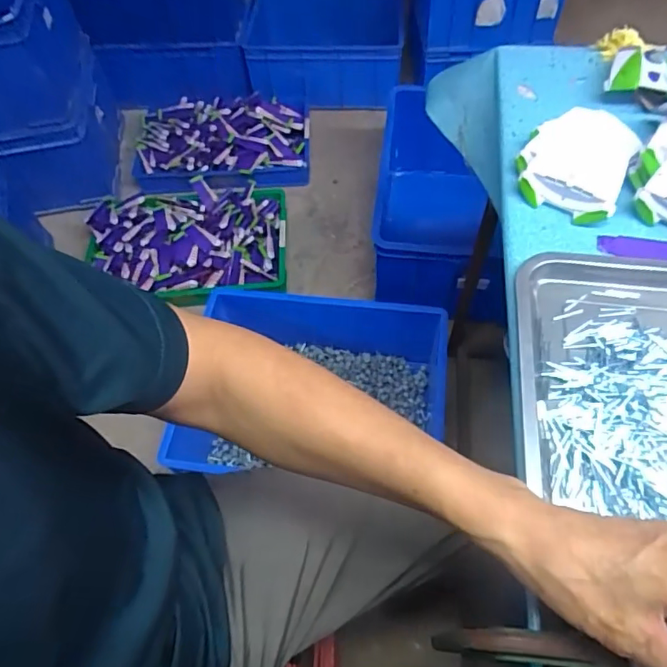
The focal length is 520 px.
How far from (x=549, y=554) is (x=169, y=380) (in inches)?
9.47

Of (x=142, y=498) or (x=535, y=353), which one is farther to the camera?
(x=535, y=353)

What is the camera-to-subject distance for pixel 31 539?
25.0 cm

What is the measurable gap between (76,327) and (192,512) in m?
0.27

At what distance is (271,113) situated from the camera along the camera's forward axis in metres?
1.59

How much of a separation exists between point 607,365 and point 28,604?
0.45 m

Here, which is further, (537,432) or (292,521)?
(292,521)

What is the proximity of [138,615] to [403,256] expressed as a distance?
91.0cm

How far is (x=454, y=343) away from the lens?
127.2cm

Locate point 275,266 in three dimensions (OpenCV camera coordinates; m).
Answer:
(-0.152, -0.175, 1.362)

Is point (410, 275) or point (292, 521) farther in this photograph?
point (410, 275)

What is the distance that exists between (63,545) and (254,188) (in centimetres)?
133.9

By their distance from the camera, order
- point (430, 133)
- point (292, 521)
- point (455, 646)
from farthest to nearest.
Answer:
1. point (430, 133)
2. point (292, 521)
3. point (455, 646)

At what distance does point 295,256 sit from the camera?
144.3 cm

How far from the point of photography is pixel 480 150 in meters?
0.75

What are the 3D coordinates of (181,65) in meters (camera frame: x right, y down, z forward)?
(-0.471, -0.829, 1.612)

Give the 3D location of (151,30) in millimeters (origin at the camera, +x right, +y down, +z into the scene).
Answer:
(-537, -896, 1544)

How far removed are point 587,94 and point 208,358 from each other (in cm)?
59.1

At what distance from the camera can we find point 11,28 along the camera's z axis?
114.7 cm

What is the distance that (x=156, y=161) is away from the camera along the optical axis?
5.067ft

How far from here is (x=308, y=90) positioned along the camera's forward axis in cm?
163.1

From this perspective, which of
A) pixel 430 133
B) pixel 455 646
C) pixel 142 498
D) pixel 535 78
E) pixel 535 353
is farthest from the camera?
pixel 430 133

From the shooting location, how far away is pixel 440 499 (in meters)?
0.31
